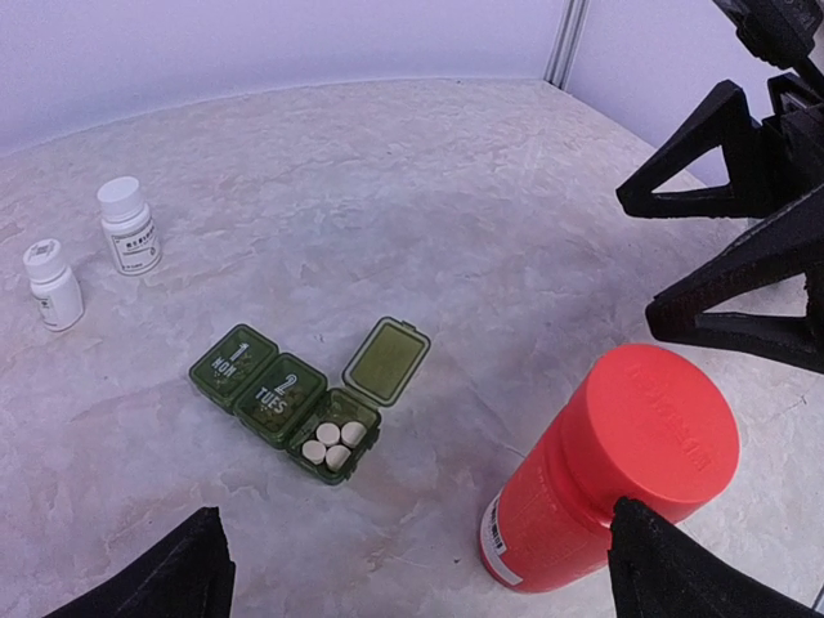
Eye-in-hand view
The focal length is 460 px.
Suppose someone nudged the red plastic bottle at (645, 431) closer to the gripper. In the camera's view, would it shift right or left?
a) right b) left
b
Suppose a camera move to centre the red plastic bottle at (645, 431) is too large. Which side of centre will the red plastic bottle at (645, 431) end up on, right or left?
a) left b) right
a
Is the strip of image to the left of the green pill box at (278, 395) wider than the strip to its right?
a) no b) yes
a
